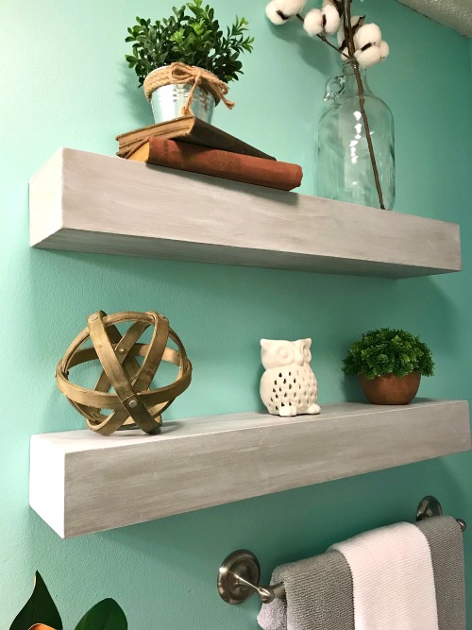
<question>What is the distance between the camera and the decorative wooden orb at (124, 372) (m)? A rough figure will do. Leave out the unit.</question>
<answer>1.0</answer>
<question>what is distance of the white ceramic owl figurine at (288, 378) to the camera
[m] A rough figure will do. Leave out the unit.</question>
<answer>1.2</answer>
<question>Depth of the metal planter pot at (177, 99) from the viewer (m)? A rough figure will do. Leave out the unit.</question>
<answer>1.1</answer>
